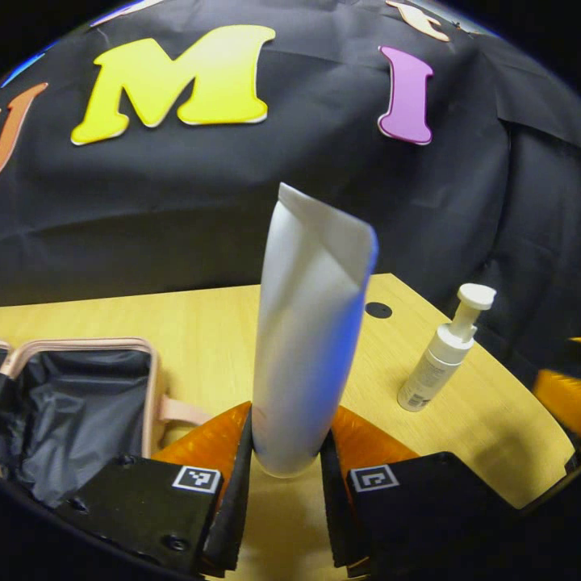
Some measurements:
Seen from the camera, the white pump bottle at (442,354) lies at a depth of 207 millimetres.
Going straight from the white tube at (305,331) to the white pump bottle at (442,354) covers 198 millimetres.
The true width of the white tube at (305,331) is 35 millimetres.
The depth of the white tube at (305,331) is 75 millimetres.
